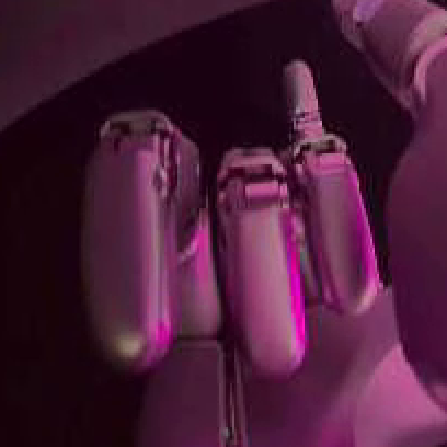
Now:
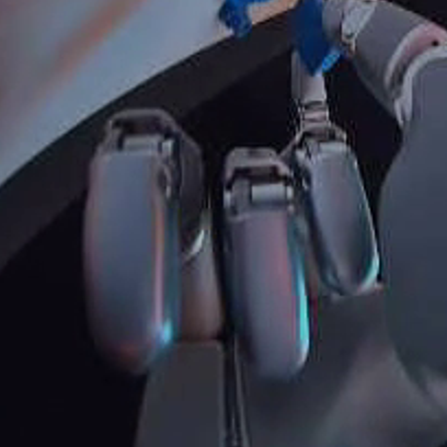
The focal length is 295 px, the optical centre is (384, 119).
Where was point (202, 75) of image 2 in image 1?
out of view
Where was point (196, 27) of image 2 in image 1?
out of view
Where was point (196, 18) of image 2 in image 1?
out of view
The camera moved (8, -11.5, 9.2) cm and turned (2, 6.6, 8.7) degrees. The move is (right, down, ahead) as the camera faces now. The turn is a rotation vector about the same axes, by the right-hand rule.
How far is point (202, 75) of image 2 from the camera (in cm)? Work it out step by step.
Same point in image 1: out of view, so can't triangulate
Estimated depth ≈ 27.0 cm
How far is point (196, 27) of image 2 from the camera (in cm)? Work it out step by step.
Same point in image 1: out of view, so can't triangulate
Estimated depth ≈ 19.1 cm
